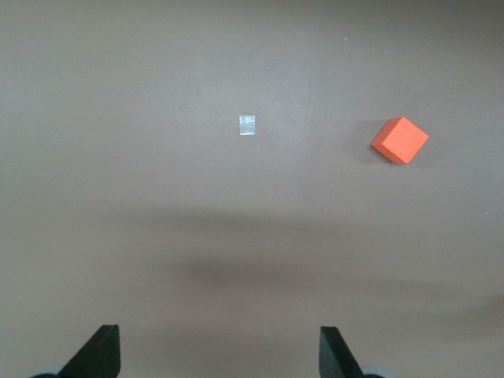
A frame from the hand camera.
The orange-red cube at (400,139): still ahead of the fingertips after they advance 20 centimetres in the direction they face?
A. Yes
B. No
A.
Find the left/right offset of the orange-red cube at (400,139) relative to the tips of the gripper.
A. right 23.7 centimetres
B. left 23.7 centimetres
A.
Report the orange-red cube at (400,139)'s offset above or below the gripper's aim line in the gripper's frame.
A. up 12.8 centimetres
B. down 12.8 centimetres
A.
